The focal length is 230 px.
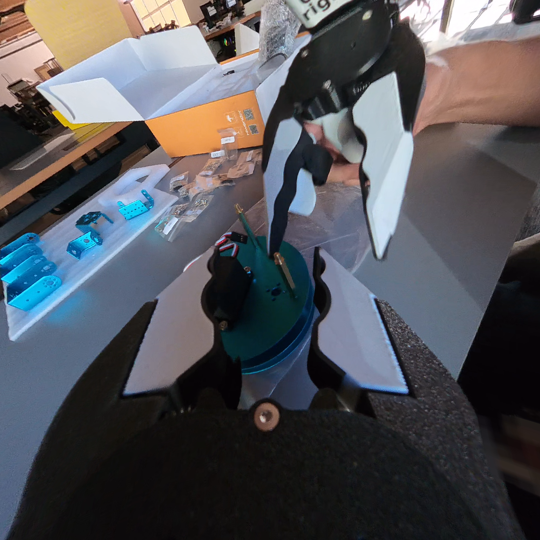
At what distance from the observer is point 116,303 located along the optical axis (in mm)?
295

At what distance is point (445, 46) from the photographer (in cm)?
35.3

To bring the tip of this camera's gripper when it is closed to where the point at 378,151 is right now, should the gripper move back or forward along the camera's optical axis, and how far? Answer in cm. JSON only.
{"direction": "back", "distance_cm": 3.1}

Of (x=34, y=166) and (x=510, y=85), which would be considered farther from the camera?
(x=34, y=166)

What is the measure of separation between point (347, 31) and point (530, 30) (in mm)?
3290

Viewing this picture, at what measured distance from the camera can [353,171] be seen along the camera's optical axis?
0.653 feet

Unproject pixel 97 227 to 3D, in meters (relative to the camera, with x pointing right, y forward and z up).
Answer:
(-0.331, 0.435, 0.082)

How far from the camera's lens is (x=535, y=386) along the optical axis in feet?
0.755

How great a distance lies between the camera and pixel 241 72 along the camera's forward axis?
56.4 cm

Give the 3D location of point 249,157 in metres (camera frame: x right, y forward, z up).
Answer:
(-0.038, 0.412, 0.204)

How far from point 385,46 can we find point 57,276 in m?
0.468

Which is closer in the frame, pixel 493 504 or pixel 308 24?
pixel 493 504

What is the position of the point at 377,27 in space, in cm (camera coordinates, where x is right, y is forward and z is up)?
(6.3, 13.3, 14.3)

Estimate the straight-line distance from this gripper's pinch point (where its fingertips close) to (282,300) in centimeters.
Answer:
4.2

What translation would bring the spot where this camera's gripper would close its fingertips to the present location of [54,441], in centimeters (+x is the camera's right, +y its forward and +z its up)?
(-4.8, -10.2, -5.3)

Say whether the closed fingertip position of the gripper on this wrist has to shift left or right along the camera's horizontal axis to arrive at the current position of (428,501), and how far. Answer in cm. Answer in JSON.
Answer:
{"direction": "right", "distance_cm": 2.8}

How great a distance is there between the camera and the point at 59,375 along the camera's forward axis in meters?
0.252

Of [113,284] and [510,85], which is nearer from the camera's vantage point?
[510,85]

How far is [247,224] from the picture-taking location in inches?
7.53

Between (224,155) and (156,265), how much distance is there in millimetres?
267

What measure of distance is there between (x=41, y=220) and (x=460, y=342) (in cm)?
255.6

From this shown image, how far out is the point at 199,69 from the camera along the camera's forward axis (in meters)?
0.636

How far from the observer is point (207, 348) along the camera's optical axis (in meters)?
0.071

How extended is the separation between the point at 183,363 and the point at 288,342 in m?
0.103

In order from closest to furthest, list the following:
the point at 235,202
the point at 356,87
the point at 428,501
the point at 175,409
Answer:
the point at 428,501 < the point at 175,409 < the point at 356,87 < the point at 235,202

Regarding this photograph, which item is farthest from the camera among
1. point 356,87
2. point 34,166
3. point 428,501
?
point 34,166

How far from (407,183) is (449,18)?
2590mm
